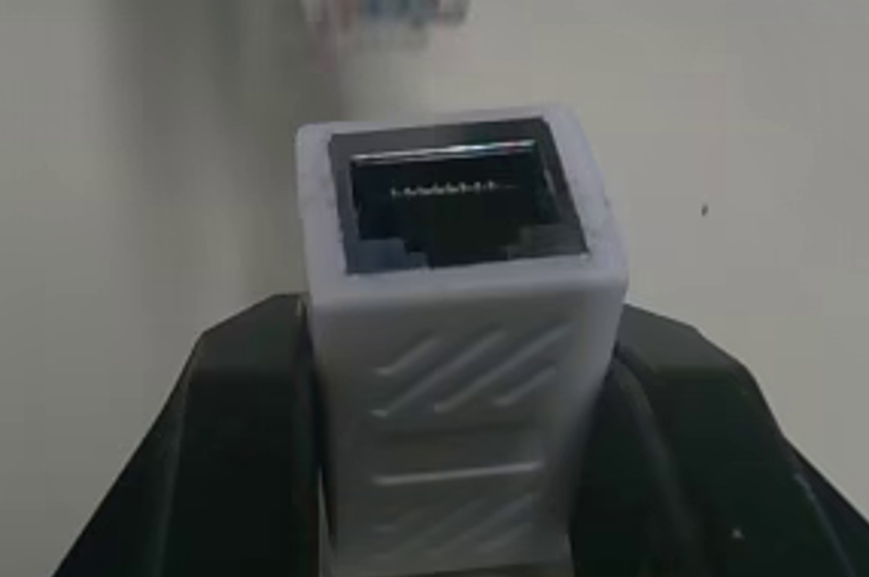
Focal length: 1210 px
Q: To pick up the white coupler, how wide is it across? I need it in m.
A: 0.020 m
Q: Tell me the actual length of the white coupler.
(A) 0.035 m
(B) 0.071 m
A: A
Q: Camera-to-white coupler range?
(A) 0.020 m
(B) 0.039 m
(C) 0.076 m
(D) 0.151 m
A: C
